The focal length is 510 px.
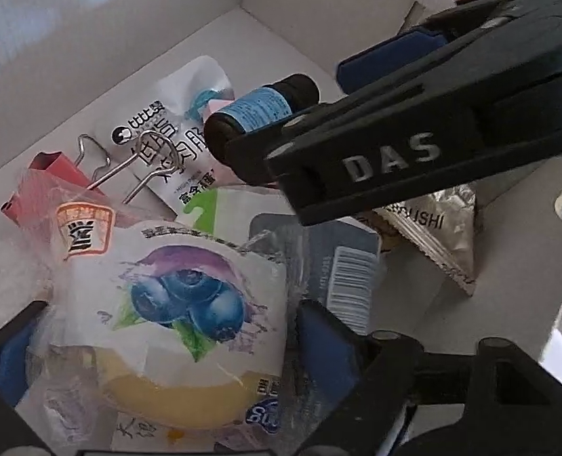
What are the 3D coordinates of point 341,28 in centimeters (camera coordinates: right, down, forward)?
(3.7, -10.9, 26.6)

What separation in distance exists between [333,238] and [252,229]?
2.5 centimetres

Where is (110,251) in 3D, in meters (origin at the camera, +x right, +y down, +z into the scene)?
(-0.043, 0.006, 0.123)

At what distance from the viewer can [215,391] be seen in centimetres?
11.5

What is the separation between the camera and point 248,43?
0.954 feet

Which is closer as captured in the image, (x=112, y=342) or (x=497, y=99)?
(x=497, y=99)

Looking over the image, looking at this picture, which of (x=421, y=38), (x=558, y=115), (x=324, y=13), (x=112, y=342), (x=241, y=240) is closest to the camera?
(x=558, y=115)

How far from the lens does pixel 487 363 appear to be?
0.294 ft

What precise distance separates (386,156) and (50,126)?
0.619 feet

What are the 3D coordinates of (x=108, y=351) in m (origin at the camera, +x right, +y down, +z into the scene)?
(-0.040, 0.030, 0.113)

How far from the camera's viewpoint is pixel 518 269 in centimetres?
18.7

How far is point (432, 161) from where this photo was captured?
0.10 metres

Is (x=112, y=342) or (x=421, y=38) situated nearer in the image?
(x=112, y=342)

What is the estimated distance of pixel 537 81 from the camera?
0.258 ft

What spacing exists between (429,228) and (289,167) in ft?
0.41

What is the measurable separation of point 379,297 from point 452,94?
16.4 centimetres

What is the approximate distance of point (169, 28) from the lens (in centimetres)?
25.6

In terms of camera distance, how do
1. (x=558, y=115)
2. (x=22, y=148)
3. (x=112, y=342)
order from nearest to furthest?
(x=558, y=115), (x=112, y=342), (x=22, y=148)

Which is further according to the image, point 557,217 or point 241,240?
point 557,217

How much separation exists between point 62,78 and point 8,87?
0.104 ft

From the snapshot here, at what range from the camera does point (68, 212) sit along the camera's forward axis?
0.418ft

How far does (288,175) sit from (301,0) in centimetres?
19.2

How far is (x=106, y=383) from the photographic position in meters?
0.10
